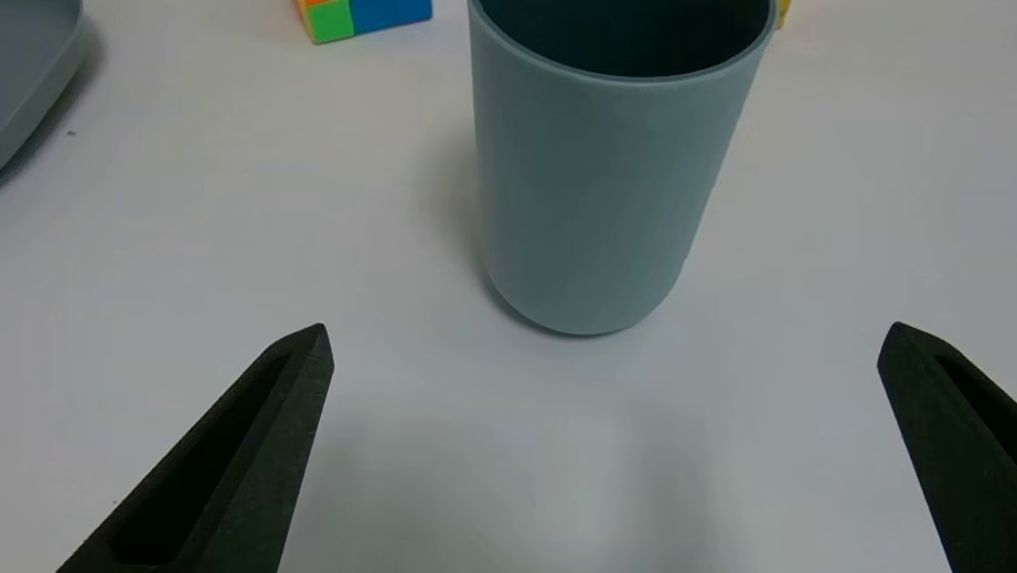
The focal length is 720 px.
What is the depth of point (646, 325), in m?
0.24
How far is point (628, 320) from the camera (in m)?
0.23
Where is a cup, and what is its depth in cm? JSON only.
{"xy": [617, 56], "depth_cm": 21.5}
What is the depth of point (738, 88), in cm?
15.7
